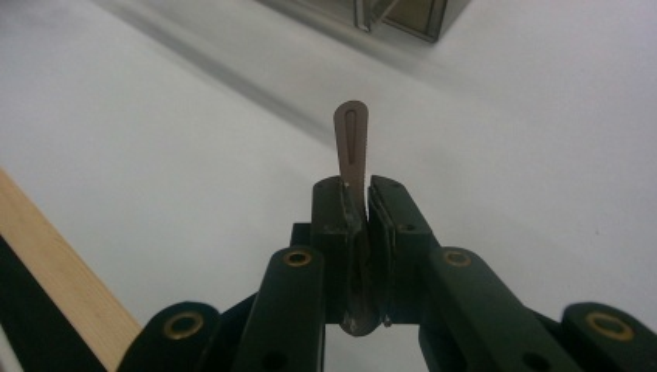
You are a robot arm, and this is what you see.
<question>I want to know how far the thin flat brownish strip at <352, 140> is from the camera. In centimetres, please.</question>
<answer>9.6 centimetres.</answer>
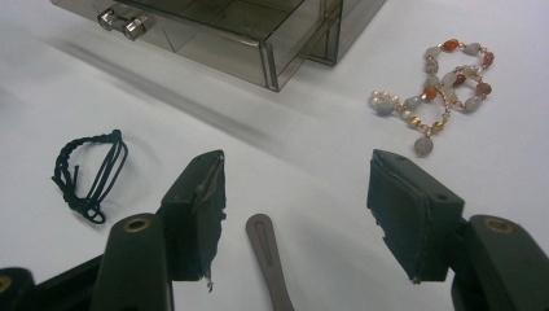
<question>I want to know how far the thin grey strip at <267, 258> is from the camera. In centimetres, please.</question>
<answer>13.0 centimetres.</answer>
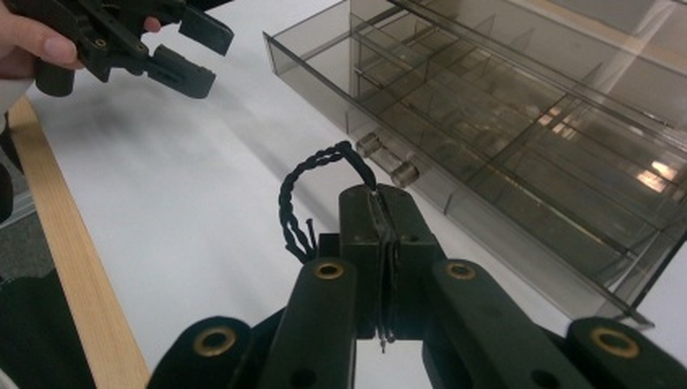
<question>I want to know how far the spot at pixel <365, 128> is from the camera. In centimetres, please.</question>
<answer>18.2 centimetres.</answer>
